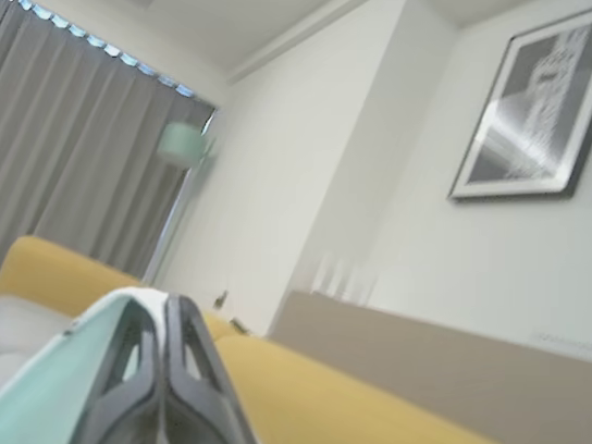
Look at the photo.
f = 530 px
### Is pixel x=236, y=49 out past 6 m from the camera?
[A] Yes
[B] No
B

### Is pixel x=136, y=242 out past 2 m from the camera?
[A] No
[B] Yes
B

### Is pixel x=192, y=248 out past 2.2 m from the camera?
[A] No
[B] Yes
B

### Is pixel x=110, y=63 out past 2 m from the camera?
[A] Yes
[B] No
A

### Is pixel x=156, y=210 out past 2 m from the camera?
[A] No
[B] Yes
B

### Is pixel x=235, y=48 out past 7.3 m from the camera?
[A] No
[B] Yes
A

